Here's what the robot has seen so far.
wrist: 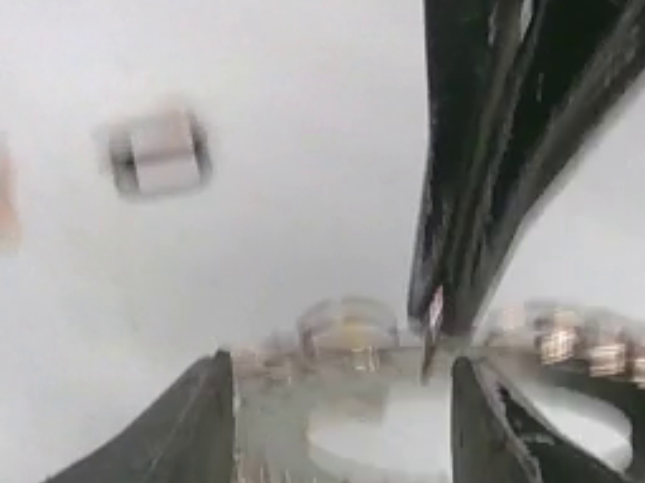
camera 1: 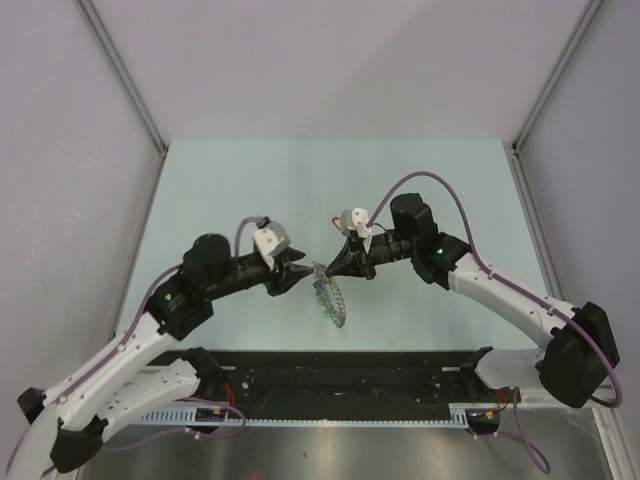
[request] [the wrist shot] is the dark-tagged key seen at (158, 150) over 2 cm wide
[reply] yes
